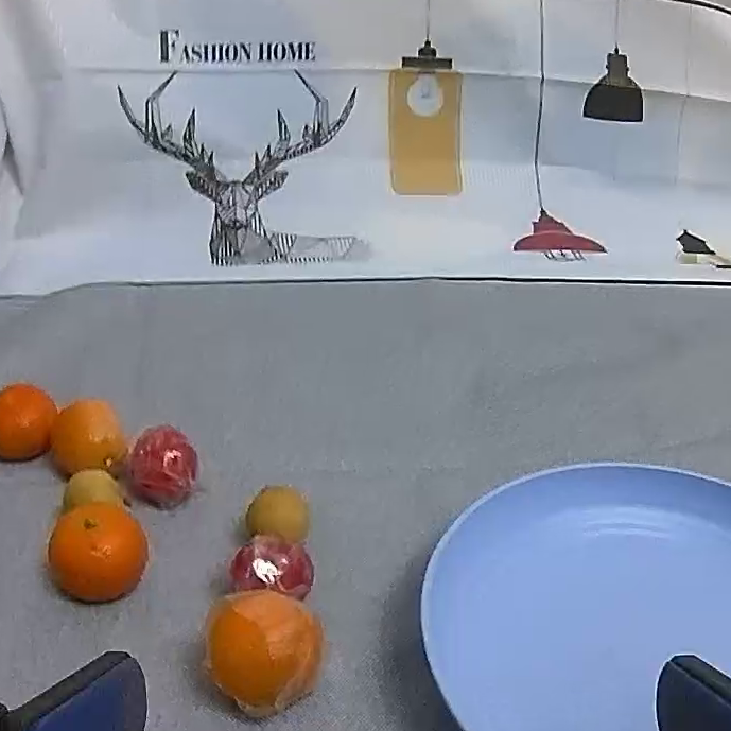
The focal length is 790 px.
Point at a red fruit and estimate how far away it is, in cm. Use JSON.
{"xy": [273, 564], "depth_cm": 28.0}
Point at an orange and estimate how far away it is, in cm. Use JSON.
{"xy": [97, 550], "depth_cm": 27.2}
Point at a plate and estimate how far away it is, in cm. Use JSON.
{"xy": [574, 578], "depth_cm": 31.3}
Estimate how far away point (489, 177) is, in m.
0.638
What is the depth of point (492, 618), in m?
0.293
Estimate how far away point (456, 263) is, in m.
0.582
